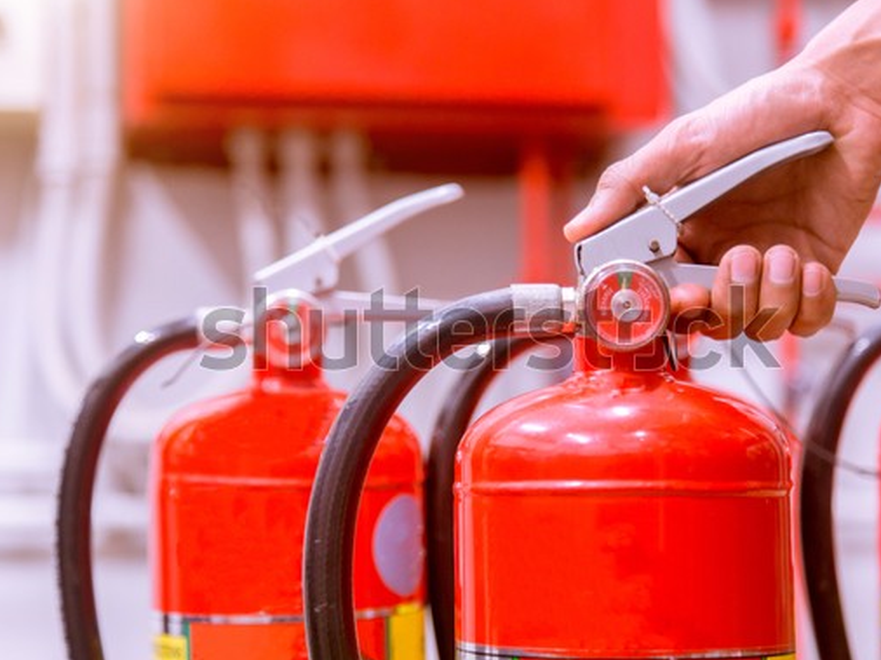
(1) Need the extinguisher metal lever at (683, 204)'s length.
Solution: 13.2 centimetres
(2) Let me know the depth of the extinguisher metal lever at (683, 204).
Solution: 101.4 centimetres
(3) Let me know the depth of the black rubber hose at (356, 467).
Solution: 96.6 centimetres
